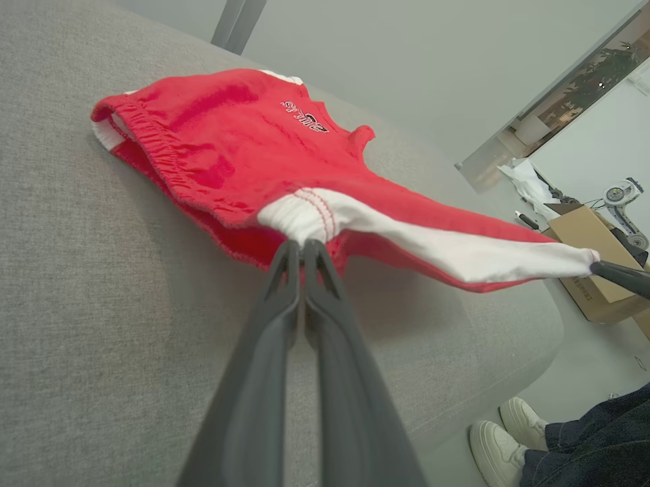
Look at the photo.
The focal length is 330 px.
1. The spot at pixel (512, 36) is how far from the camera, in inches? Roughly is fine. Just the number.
38
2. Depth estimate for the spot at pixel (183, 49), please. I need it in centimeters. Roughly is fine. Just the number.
34
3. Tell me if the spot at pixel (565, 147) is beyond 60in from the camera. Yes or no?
yes
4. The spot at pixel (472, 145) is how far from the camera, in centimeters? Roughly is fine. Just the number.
135
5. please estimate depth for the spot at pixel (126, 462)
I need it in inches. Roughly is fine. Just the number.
5
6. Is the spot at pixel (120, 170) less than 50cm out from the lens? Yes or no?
yes
